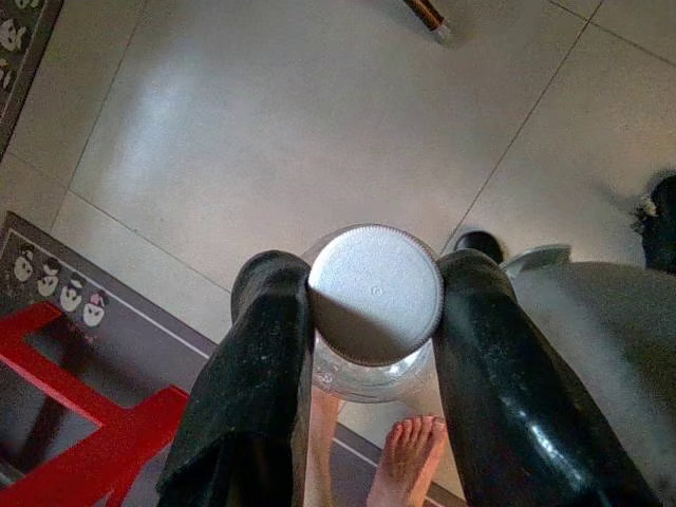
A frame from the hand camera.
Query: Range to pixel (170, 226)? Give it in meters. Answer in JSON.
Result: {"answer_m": 0.723}
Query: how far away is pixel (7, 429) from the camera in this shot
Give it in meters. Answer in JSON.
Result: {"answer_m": 0.816}
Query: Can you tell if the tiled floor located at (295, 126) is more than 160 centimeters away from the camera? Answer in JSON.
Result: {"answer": false}
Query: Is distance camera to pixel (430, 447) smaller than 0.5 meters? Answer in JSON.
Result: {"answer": false}
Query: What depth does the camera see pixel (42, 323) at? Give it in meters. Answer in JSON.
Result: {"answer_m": 0.755}
